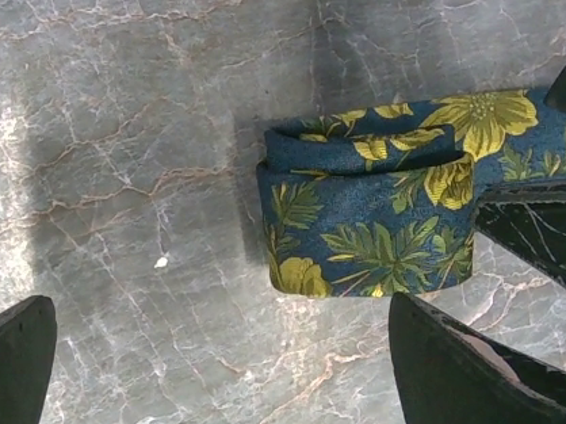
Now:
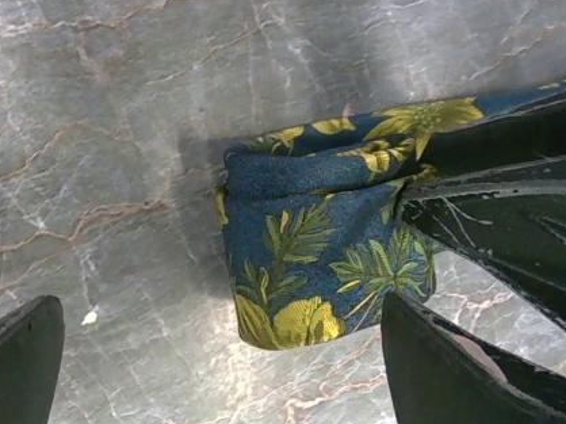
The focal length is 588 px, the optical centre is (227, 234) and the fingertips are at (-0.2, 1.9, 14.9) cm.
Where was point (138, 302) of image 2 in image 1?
[202, 253]
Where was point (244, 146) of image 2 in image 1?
[298, 125]
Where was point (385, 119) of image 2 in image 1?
[442, 106]
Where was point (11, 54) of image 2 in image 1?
[113, 39]
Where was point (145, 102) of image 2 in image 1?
[219, 83]
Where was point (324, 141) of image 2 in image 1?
[381, 124]
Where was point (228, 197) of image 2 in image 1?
[265, 169]
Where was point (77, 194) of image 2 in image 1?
[158, 157]
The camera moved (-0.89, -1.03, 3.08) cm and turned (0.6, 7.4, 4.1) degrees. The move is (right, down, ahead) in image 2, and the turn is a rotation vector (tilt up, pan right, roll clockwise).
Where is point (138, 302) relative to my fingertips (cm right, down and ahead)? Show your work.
Same point in image 1: (202, 253)
Lens distortion: small
With the camera's turn undone = (202, 253) rotated by (-0.6, -7.4, -4.1) degrees = (127, 264)
Disparity in y = 264 - 302 = -38 px
Pixels from centre = 264 - 234 = 30 px
Depth = (focal length * move down - pixels from centre * move ahead) / disparity = (588 * (-1.03) - 30 * 3.08) / (-38) = (-605.64 - 92.4) / (-38) = -698.04 / (-38) = 18.4 cm
Right of the camera = (x - centre x) * depth / focal length = (138 - 227) * 18.4 / 588 = -2.8 cm
Down from the camera = (y - centre y) * depth / focal length = (302 - 234) * 18.4 / 588 = 2.1 cm
Offset = (right, down, depth) - fingertips = (-2.8, 2.1, 18.4) - (-0.2, 1.9, 14.9) = (-2.6, 0.2, 3.5) cm
Between the fingers? no
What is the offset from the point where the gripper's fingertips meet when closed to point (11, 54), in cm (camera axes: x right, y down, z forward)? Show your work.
Same point in image 1: (113, 39)
Lens distortion: small
With the camera's turn undone = (113, 39) rotated by (-0.6, -7.4, -4.1) degrees = (18, 51)
Disparity in x = 18 - 11 = 7 px, too small to triangulate
Estimated depth ~ 15.9 cm
Right of the camera = (x - centre x) * depth / focal length = (11 - 227) * 15.9 / 588 = -5.8 cm
Down from the camera = (y - centre y) * depth / focal length = (54 - 234) * 15.9 / 588 = -4.9 cm
Offset = (right, down, depth) - fingertips = (-5.8, -4.9, 15.9) - (-0.2, 1.9, 14.9) = (-5.6, -6.8, 1.0) cm
Between the fingers? no
